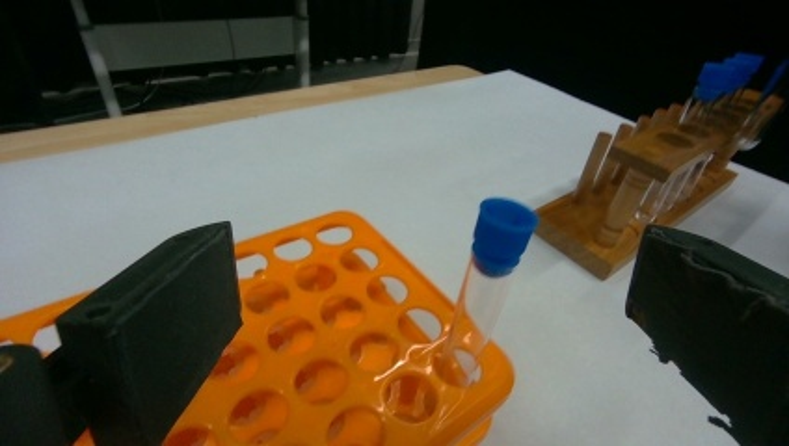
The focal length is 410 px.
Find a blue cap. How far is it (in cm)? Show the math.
Pixel: (508, 220)
Endpoints: (482, 272), (514, 201)
Size in the image = √((514 - 482)² + (272 - 201)²) = 78 px
True size ≈ 2.3 cm
Depth = focal length · true size / size in the image = 410 · 2.3 / 78 = 12.1 cm
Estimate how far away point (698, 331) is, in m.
0.068
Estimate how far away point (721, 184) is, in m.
0.369
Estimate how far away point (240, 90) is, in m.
1.963
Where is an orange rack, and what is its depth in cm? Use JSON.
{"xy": [324, 378], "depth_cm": 14.7}
